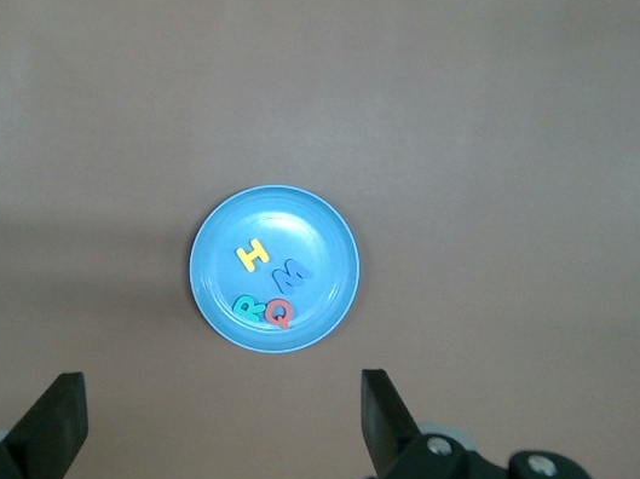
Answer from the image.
the blue plate near (275, 265) lateral position vs fingertips:
Right: 38 millimeters.
the blue plate near (275, 265) depth from viewpoint:
560 millimeters.
